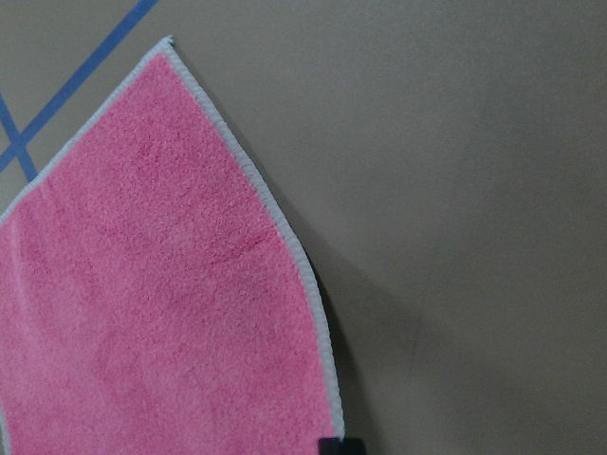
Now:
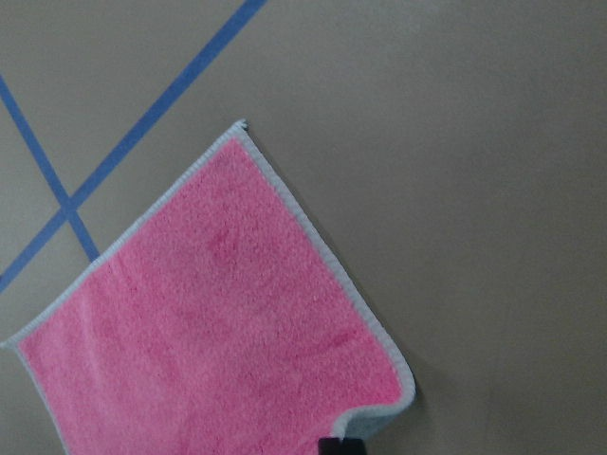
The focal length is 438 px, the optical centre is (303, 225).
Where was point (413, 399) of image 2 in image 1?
[315, 298]
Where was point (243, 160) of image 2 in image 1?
[167, 73]
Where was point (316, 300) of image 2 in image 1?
[231, 205]
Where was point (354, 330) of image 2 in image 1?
[265, 232]
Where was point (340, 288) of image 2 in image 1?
[254, 191]
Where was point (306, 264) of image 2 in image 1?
[223, 171]
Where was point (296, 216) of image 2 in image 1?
[215, 123]
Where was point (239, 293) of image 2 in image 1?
[160, 205]
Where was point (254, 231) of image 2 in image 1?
[176, 143]
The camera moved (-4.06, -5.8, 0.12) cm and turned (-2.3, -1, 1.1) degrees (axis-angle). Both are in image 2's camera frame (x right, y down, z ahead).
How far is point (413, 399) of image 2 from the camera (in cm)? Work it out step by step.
Same point in image 1: (315, 298)
Lens distortion: small
Without the rotation = (315, 298) rotated by (2.3, 1, -1.1) degrees = (324, 280)
Parallax in y = 280 - 399 = -119 px
Pixels from centre = 280 - 225 = 55 px
Depth = (focal length × move down - pixels from centre × move ahead) / parallax = (438 × (-5.8) - 55 × 0.12) / (-119) = (-2540.4 - 6.6) / (-119) = -2547 / (-119) = 21.4 cm
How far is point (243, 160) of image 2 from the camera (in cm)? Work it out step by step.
Same point in image 1: (167, 73)
Lens distortion: small
Without the rotation = (167, 73) rotated by (2.3, 1, -1.1) degrees = (170, 56)
Parallax in y = 56 - 160 = -104 px
Pixels from centre = 56 - 225 = -169 px
Depth = (focal length × move down - pixels from centre × move ahead) / parallax = (438 × (-5.8) - (-169) × 0.12) / (-104) = (-2540.4 - (-20.28)) / (-104) = -2520.12 / (-104) = 24.2 cm
